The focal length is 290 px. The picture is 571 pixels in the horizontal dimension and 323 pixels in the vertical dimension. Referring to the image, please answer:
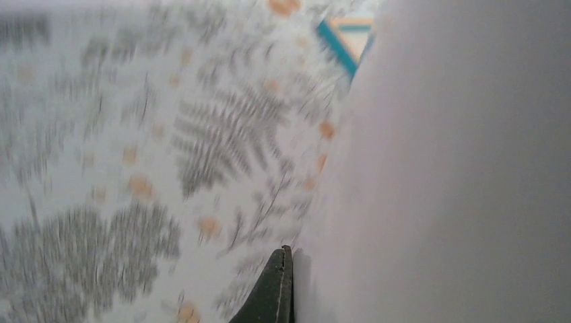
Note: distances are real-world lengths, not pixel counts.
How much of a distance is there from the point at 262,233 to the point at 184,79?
0.166 meters

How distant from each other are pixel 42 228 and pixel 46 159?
0.157 feet

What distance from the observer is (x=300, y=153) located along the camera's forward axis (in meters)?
0.307

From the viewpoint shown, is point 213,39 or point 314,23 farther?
point 314,23

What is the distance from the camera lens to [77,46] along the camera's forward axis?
0.245m

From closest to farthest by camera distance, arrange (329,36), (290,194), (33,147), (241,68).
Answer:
(33,147)
(290,194)
(241,68)
(329,36)

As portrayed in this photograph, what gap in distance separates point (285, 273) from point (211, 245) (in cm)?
16.1

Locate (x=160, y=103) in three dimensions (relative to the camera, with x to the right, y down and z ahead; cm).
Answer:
(-11.2, -5.0, 25.7)

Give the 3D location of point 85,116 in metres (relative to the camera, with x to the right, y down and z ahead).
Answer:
(-0.154, -0.034, 0.221)

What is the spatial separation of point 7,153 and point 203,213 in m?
0.131

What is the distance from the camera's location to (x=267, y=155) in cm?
28.5

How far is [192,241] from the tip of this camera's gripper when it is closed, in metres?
0.141

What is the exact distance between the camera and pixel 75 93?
0.226 metres

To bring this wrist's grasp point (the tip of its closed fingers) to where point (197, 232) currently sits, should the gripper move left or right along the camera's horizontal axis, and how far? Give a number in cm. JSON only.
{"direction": "left", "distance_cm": 6.9}

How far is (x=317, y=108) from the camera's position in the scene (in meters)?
0.355

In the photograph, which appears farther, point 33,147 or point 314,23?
point 314,23

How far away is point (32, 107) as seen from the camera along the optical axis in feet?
0.679

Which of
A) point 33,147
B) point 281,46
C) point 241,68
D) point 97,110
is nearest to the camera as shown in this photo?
point 33,147

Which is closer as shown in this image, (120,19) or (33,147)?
(33,147)

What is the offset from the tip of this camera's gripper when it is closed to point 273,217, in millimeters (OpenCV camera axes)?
(-13, 15, 160)

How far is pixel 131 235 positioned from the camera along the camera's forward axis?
198 millimetres

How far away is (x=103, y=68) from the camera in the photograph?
247mm

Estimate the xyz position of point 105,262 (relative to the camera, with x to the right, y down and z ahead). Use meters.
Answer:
(-0.115, 0.065, 0.184)

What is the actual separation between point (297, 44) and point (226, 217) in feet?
0.894

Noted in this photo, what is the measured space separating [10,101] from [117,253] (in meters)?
0.132

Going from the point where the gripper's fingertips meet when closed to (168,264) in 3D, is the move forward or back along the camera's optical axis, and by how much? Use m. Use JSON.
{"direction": "forward", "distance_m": 0.105}

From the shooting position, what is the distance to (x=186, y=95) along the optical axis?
10.78 inches
